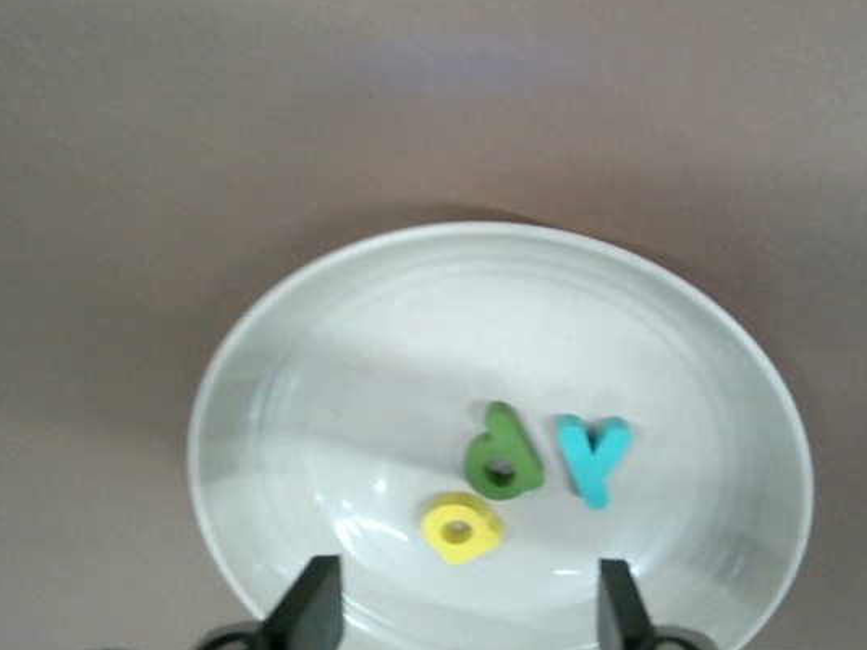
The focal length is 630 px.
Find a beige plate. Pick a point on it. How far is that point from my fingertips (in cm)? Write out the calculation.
Where the fingertips would meet: at (473, 587), depth: about 16.4 cm
Beige plate: at (254, 390), depth: about 19.8 cm
Ahead = object depth - fingertip depth = 19.8 - 16.4 = 3.4 cm
Right of the fingertips: about -7.2 cm
Down from the fingertips: about -5.0 cm
Total distance = sqrt(ahead^2 + right^2 + down^2) = sqrt(3.4^2 + (-7.2)^2 + (-5.0)^2) = 9.4 cm
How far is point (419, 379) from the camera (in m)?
0.20
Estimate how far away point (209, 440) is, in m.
0.20
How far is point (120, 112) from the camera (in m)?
0.18
